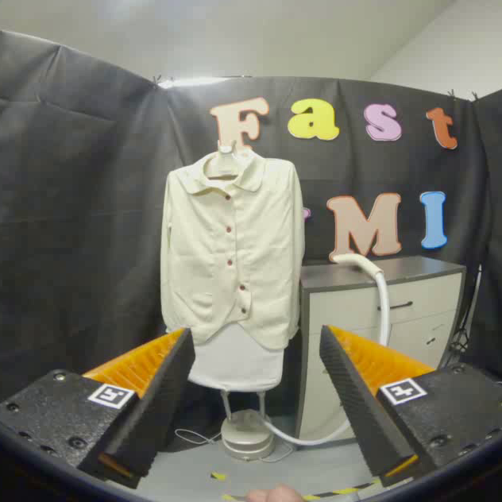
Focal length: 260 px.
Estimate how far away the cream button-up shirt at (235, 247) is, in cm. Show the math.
Real span ~ 41.6 cm
Opposite edges: (162, 243), (302, 252)
Span in pixels = sqrt((302 - 162)**2 + (252 - 243)**2) = 140 px
Distance from the camera = focal length * real span / span in pixels = 260 * 41.6 / 140 = 77.3 cm
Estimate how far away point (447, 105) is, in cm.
102.4
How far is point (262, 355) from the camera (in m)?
0.67
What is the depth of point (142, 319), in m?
0.79
